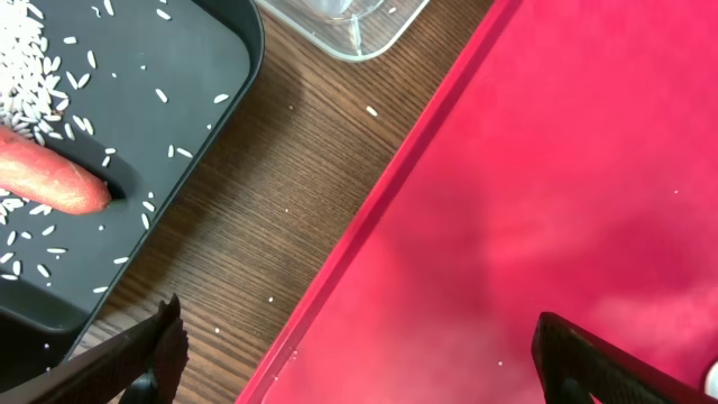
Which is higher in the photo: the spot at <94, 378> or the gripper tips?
the gripper tips
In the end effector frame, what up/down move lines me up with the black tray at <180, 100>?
0.042 m up
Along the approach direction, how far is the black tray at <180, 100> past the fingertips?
~0.097 m
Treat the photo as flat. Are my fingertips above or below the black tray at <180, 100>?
below
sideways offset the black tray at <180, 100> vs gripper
0.081 m left
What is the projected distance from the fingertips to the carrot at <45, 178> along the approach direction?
~0.062 m
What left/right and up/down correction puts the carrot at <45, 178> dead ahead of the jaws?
0.124 m left and 0.018 m up
